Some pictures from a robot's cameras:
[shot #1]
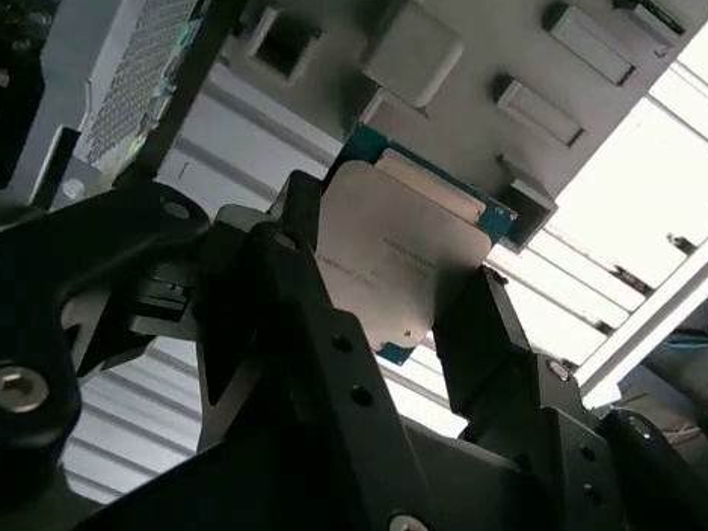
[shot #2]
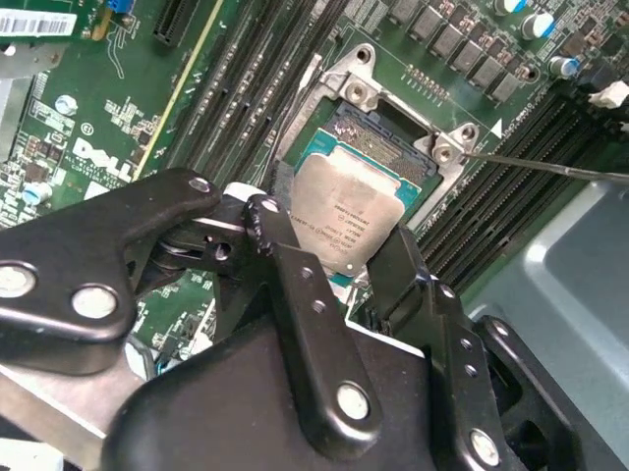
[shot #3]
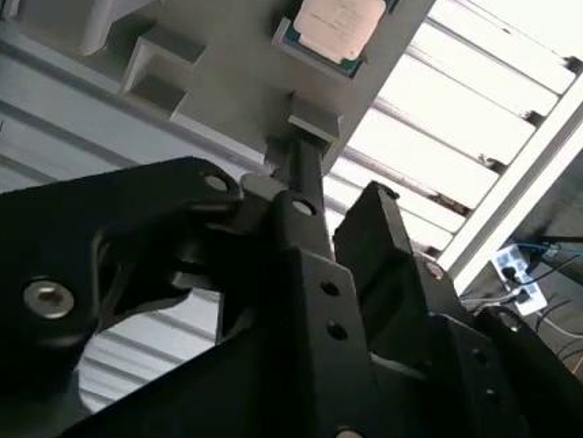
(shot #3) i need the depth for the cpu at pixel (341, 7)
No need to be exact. 30 cm
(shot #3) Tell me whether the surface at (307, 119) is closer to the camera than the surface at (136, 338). yes
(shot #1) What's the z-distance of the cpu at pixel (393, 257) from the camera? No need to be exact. 14 cm
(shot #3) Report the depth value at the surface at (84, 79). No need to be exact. 35 cm
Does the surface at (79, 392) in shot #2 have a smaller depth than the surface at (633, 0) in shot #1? yes
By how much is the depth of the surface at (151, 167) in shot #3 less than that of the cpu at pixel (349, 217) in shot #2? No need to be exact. 4 cm
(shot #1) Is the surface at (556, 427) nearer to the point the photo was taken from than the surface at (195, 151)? yes
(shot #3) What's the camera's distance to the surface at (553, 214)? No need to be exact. 130 cm
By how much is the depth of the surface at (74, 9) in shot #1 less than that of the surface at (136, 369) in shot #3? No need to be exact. 29 cm
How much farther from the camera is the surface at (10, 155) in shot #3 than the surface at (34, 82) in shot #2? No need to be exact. 22 cm
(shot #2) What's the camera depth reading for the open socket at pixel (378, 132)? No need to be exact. 17 cm
